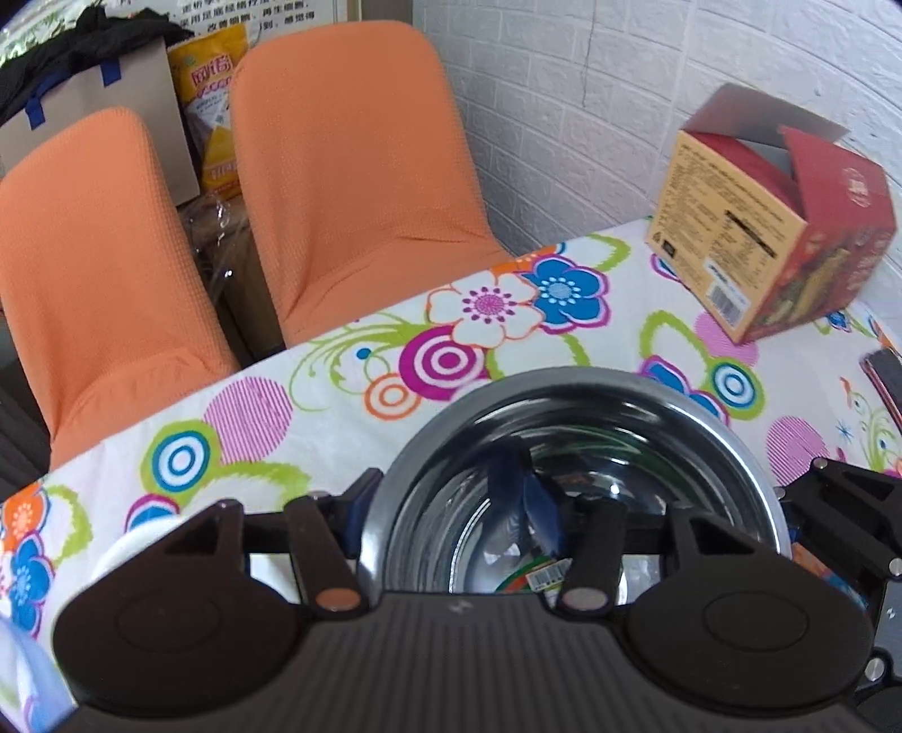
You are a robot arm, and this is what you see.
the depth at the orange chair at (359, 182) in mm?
594 mm
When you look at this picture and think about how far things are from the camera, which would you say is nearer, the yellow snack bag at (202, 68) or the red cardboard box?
The red cardboard box
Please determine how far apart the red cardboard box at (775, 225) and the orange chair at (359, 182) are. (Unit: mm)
574 mm
